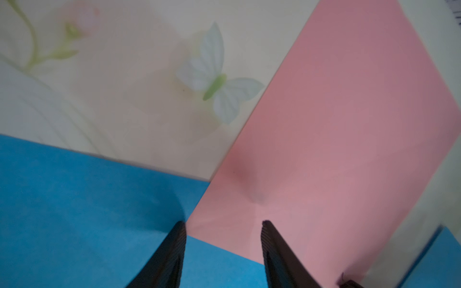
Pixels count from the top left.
How far past the fingertips, in the pointing direction, is the printed butterfly at (200,73)? In m, please.
0.027 meters
I'd like to know the vertical offset, gripper frame, from my fingers' line to the pink sheet at (349,133). In m, please.
0.038 meters up
What movement along the gripper's own three axes takes its tips to the half-hidden bright blue paper sheet at (90,213)? In m, please.
0.071 meters to the left / 0.018 meters up / 0.004 meters back
How big is the sideways gap from the hand to the pink sheet at (349,133), and which way? In m, please.
0.091 meters to the right
Which way is the printed butterfly at (200,73) from the fingertips, left or right, and how far? In m, please.
0.013 meters to the left
For the gripper to line up with the printed butterfly at (200,73), what vertical move in the gripper's frame is needed? In m, please.
0.079 meters up
how far do I still have to push forward to be even with the pink sheet at (349,133)
In m, please.
0.045 meters
